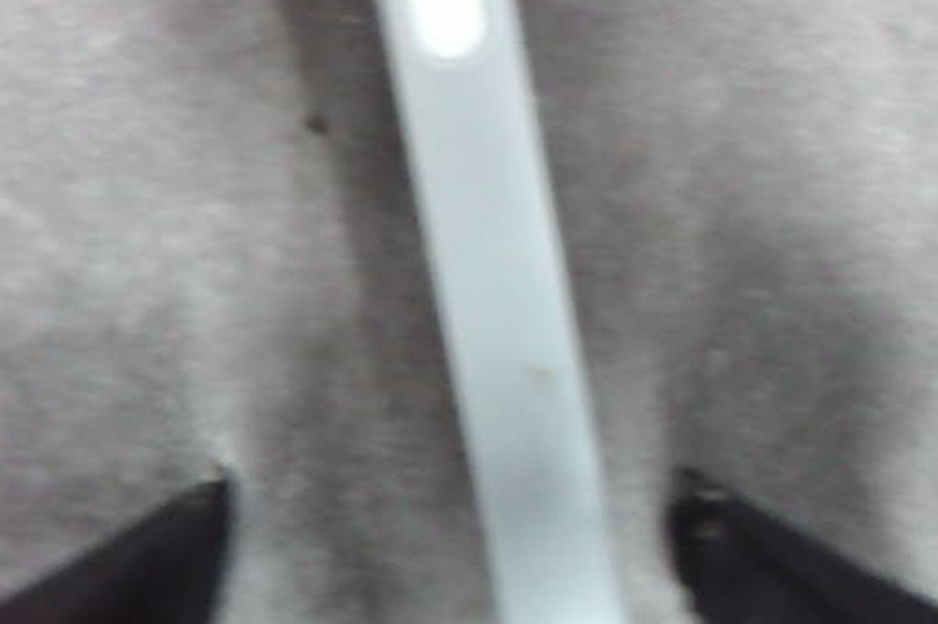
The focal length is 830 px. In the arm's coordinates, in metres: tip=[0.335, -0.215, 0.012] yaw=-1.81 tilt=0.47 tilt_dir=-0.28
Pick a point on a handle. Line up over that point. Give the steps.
Handle: pixel (487, 296)
Spot straight below the gripper: (454, 500)
Offset right in the picture: about 0.004 m
Offset up in the picture: about 0.029 m
Picture right, in the arm's axes = (cos(yaw), sin(yaw)) = (cos(-1.81), sin(-1.81)) = (-0.237, -0.972)
Picture up, in the arm's axes = (-sin(yaw), cos(yaw)) = (0.972, -0.237)
Move = offset right * picture right + offset up * picture up = 0.004 * (-0.237, -0.972) + 0.029 * (0.972, -0.237) = (0.027, -0.011) m
Target = tip + move = (0.335, -0.215) + (0.027, -0.011) = (0.362, -0.226) m
Distance to move = sqrt(0.027^2 + (-0.011)^2) = 0.029 m
Lined up before the move (within 0.02 m)? 0.029 >= 0.02, so no
